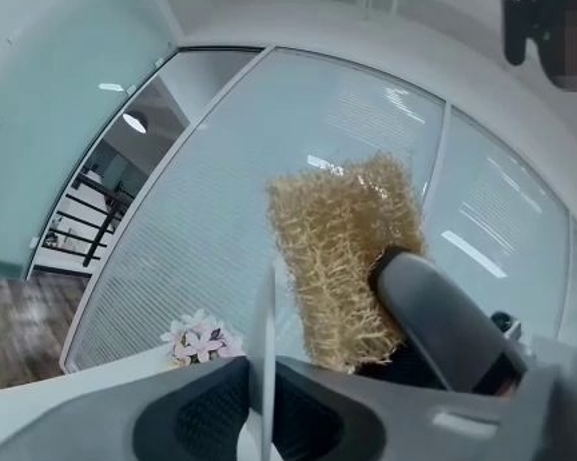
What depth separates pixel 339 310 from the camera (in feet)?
0.25

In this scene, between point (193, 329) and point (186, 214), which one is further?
point (186, 214)

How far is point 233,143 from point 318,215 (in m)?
0.93

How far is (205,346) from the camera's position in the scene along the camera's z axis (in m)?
0.30

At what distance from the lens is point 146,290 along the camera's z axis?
0.68 metres

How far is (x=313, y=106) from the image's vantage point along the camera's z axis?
0.94m

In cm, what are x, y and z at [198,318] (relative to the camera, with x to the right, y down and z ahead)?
(-18.6, 18.4, 36.7)

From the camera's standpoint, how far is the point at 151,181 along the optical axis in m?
0.83

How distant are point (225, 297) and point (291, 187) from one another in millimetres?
675

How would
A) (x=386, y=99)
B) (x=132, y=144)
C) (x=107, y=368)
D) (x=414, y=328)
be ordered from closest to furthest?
(x=414, y=328) < (x=107, y=368) < (x=386, y=99) < (x=132, y=144)

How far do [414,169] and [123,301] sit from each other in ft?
4.54

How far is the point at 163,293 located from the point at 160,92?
2222mm

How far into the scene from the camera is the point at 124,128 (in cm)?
279.4

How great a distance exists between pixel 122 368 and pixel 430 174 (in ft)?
3.96

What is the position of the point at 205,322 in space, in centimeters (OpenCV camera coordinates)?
(-16.8, 18.7, 35.9)

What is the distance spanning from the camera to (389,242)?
3.30 inches

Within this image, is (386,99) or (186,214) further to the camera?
(386,99)

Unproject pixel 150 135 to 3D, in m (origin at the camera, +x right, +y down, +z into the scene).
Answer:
(-2.291, -1.731, 2.880)

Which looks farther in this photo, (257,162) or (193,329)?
(257,162)

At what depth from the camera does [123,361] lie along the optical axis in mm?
282

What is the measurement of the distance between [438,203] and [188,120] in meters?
2.50

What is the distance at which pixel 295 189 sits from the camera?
8.6 cm

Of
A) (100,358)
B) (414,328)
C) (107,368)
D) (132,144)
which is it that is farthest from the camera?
(132,144)
